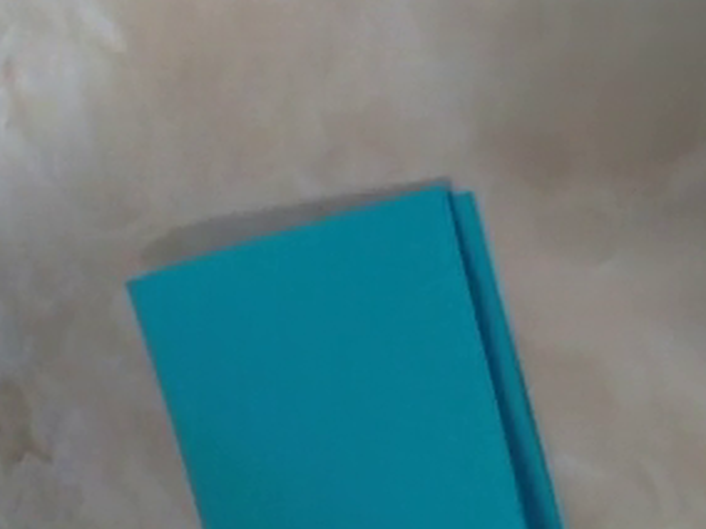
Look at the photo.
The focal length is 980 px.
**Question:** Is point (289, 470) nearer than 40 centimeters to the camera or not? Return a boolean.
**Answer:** true

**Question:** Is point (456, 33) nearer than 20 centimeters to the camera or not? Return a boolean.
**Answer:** true

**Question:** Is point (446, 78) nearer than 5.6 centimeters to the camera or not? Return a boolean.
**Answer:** false

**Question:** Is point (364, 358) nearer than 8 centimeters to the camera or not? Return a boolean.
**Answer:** false

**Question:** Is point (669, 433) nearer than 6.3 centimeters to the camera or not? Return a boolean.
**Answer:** false

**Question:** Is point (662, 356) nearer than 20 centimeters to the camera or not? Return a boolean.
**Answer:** true

